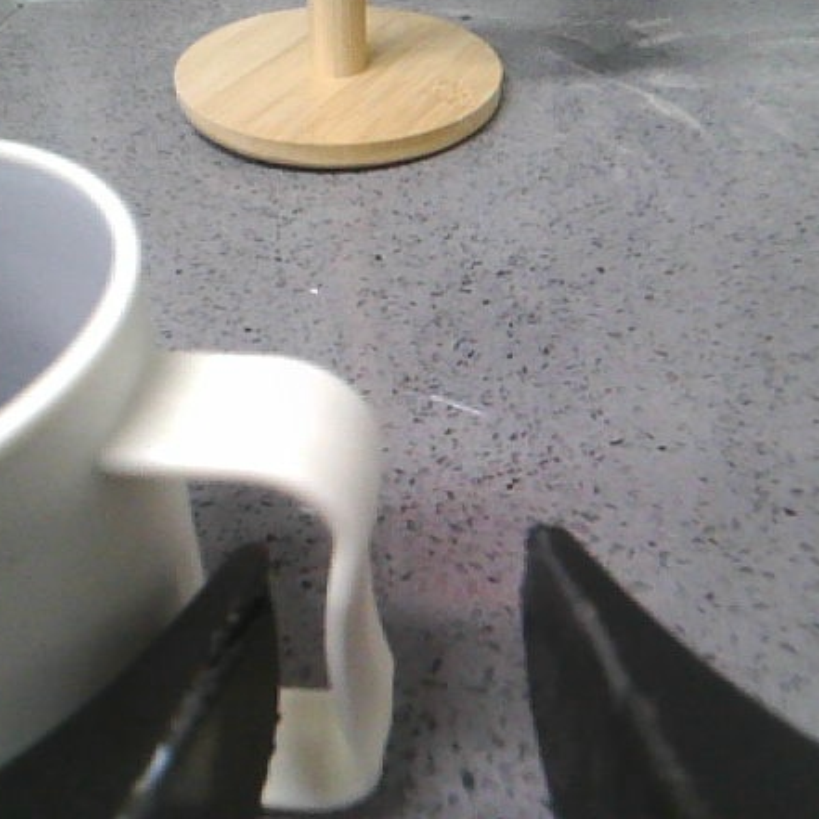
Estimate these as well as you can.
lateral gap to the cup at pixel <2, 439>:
3.5 centimetres to the left
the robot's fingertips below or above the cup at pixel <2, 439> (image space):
below
